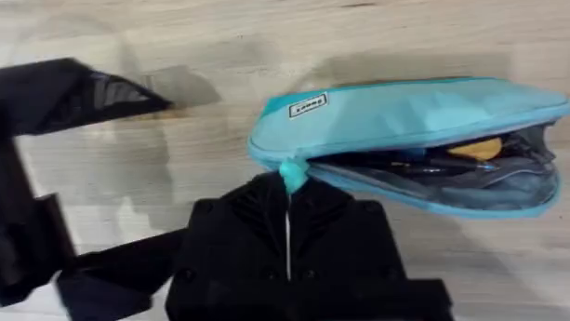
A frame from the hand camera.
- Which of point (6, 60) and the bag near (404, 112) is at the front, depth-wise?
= bag near (404, 112)
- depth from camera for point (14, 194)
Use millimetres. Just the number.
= 199
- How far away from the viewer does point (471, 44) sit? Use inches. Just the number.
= 11
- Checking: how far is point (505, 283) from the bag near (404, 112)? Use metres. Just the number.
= 0.21
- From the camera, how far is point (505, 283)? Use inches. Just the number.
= 12
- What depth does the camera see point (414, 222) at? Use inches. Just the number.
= 13
